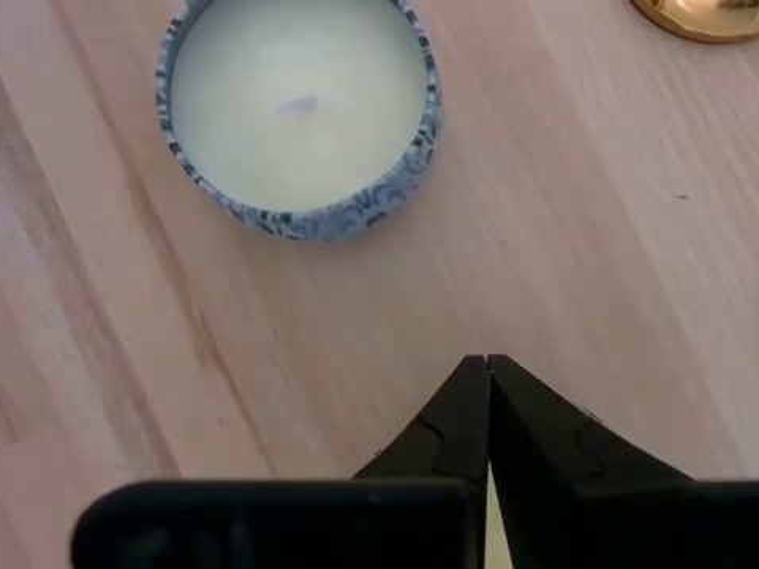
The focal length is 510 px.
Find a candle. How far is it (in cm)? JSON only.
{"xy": [299, 84], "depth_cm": 11.3}
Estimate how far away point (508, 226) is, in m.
0.145
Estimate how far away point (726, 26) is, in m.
0.141
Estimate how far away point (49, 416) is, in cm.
28.2
